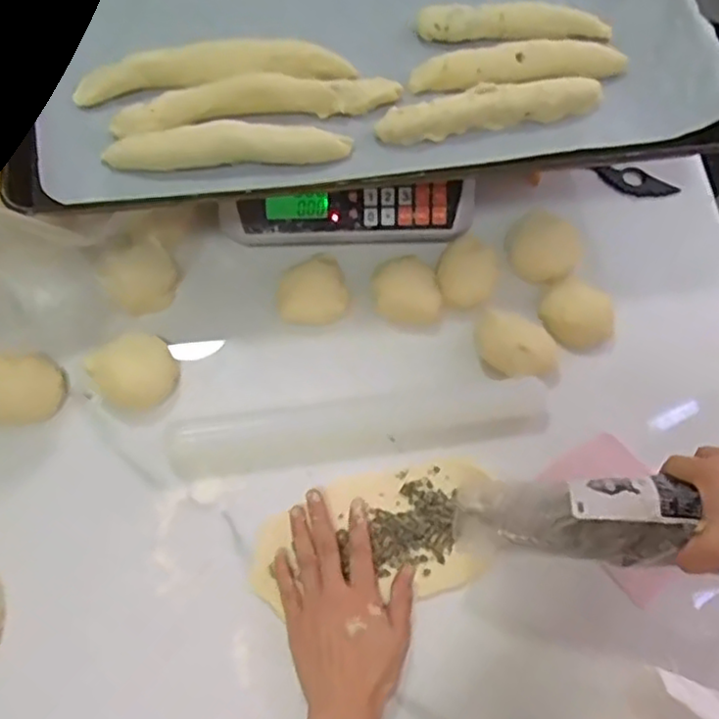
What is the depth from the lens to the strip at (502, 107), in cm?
58.8
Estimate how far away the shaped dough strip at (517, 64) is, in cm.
60.8
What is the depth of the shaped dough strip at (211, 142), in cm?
55.6
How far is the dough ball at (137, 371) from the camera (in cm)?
58.2
